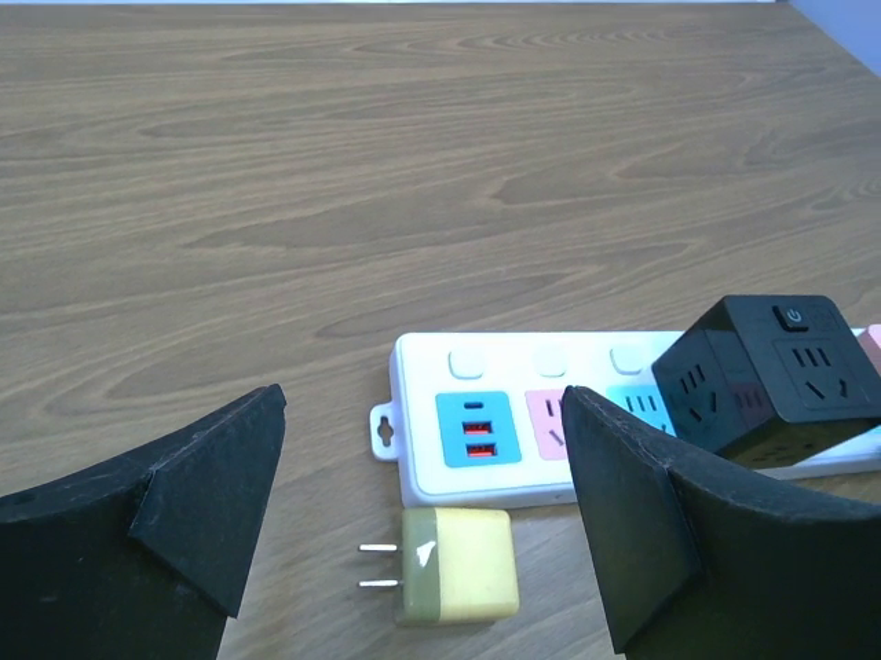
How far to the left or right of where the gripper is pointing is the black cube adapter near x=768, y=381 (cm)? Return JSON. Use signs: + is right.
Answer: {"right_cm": 12.8}
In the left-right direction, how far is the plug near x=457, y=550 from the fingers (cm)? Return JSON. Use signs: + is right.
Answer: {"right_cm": 1.1}
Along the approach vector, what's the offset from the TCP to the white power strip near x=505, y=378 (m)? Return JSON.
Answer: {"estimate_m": 0.058}
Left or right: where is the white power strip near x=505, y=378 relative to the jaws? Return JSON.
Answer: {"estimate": "right"}
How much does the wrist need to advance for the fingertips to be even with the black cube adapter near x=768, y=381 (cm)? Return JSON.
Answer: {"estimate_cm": 3.2}
